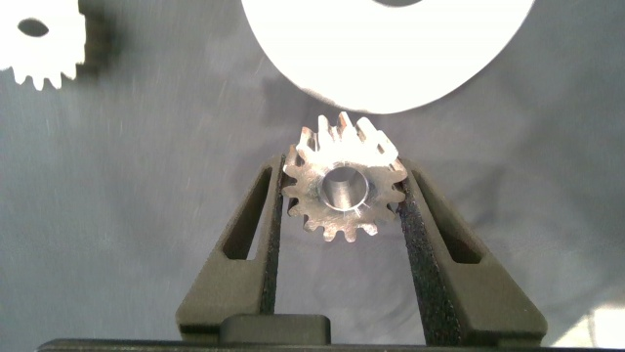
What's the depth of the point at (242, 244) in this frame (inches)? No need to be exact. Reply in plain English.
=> About 3 inches.
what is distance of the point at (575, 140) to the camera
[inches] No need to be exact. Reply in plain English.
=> It's roughly 7 inches from the lens.
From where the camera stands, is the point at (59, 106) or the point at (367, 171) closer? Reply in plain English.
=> The point at (367, 171), I think.
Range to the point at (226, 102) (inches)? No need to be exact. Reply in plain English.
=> Looks like 6 inches.
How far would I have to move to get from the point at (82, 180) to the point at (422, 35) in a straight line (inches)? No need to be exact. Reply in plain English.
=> Straight line: 7 inches.
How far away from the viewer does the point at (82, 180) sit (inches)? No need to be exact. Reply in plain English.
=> Looks like 7 inches.
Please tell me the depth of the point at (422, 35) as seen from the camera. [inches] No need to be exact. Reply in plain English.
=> That's 6 inches.
